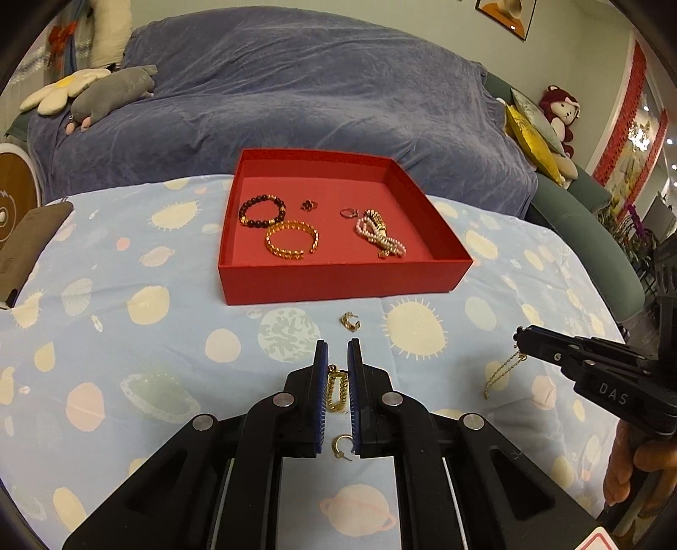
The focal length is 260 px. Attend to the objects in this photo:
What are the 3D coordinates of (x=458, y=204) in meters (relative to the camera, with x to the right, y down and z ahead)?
(0.224, -0.150, 0.443)

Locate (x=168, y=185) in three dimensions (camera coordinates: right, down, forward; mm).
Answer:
(-251, -144, 305)

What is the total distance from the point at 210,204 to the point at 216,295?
0.152m

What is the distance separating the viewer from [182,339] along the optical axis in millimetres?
182

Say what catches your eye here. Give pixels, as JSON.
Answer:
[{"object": "gold chain bracelet", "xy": [337, 391]}]

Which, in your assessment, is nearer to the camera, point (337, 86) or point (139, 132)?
point (139, 132)

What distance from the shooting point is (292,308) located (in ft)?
0.730

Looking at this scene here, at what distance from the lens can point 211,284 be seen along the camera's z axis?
0.730 feet

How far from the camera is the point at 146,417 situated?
0.436 ft

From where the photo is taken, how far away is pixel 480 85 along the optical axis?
1.067 m

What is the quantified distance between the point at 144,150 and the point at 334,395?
0.873 m

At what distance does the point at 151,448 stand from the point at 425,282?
0.918 feet

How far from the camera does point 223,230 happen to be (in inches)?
8.08

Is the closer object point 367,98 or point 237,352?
point 237,352

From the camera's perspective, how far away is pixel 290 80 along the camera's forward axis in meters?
0.819

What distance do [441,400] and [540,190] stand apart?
1.273 m

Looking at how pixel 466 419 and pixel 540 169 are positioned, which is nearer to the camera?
pixel 466 419

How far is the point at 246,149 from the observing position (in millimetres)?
323
